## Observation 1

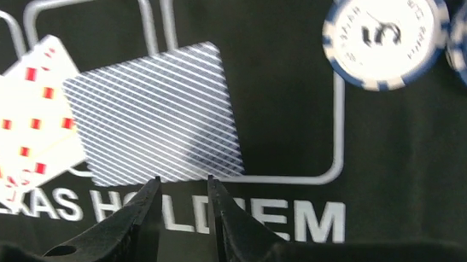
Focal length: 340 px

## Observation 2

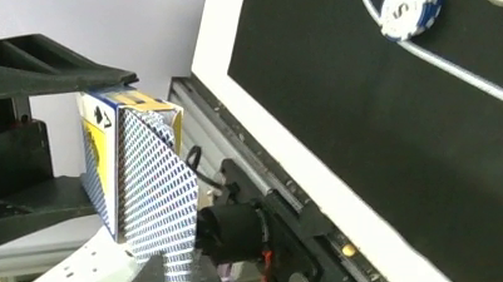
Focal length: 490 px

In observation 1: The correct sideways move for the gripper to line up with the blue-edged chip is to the right.
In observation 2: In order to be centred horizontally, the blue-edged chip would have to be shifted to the left.
